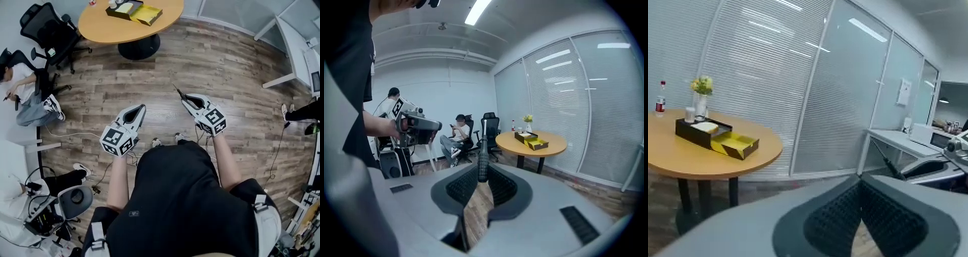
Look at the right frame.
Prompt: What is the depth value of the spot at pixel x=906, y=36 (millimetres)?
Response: 1948 mm, roughly.

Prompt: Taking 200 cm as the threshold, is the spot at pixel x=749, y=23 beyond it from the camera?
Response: No.

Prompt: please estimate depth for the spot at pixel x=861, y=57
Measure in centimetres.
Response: Depth: 180.2 cm.

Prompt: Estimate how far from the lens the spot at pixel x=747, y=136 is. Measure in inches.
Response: 37.2 in from the camera.

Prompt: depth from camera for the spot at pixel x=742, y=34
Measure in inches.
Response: Somewhere near 52.0 in.

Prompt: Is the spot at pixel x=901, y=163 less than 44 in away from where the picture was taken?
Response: No.

